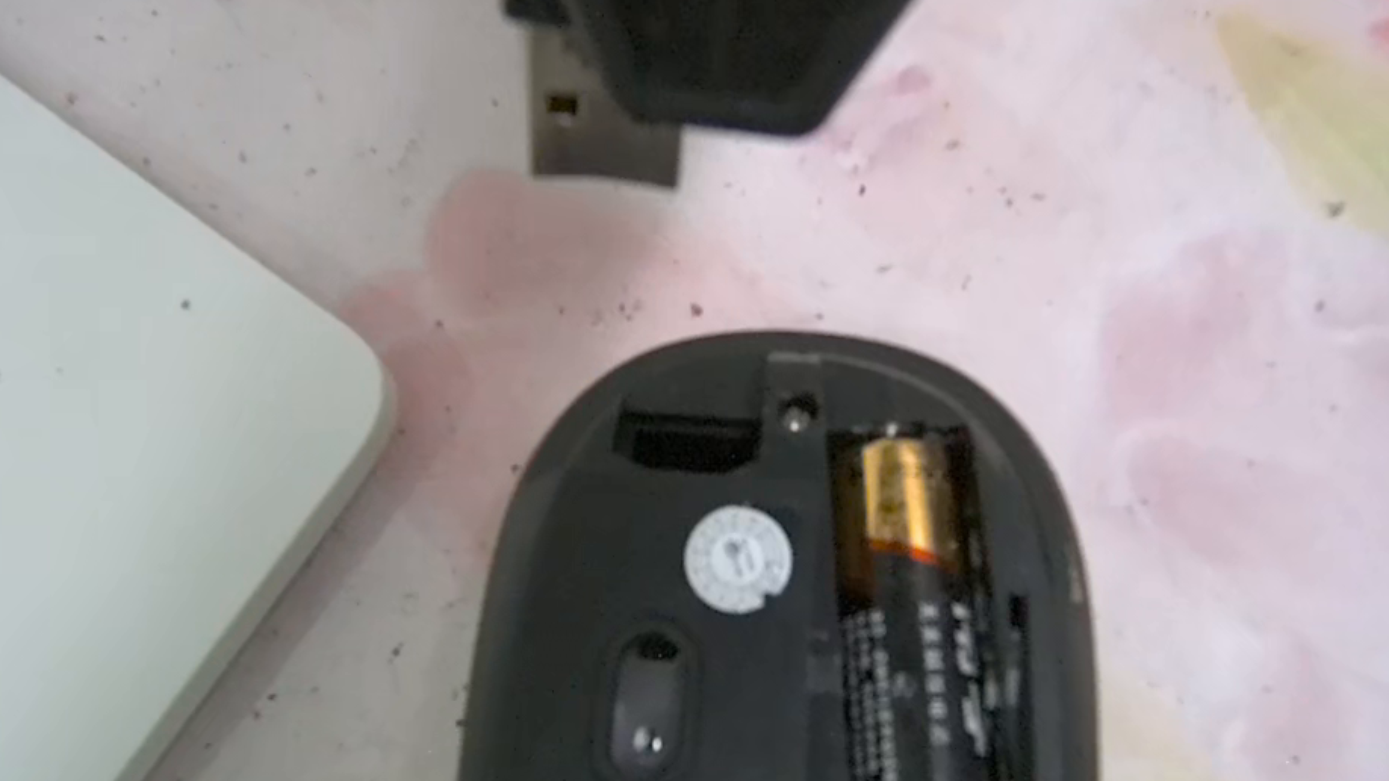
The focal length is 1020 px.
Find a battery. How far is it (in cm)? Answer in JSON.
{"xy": [922, 768], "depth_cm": 8.9}
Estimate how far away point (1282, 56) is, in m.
0.147
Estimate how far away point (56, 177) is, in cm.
14.5
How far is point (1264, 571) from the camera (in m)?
0.128
